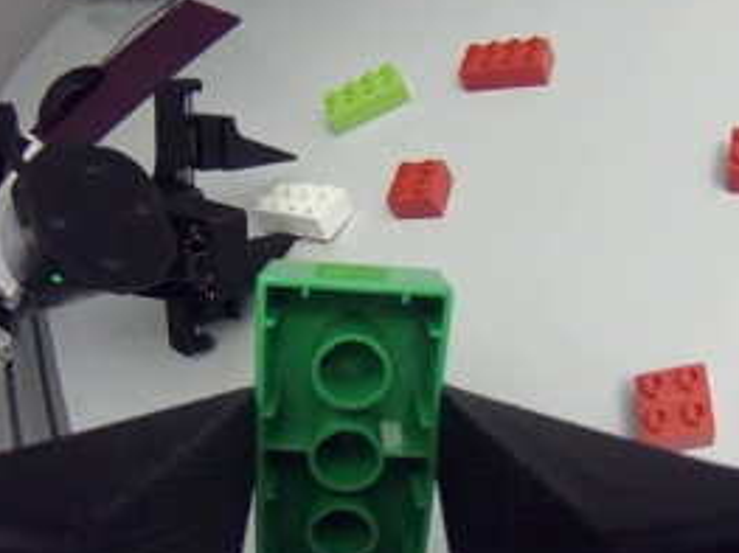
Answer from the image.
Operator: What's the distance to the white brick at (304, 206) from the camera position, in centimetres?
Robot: The distance from the camera to the white brick at (304, 206) is 41 cm.
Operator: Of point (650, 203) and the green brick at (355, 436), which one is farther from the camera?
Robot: From the camera's viewpoint, the farther of the green brick at (355, 436) and point (650, 203) is point (650, 203).
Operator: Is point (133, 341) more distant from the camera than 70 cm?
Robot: no
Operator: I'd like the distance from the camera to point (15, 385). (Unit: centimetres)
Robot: The z-distance from the camera to point (15, 385) is 42 cm.
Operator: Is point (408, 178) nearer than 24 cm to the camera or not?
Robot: no
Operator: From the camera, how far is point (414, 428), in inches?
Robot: Point (414, 428) lies at roughly 4 in from the camera.
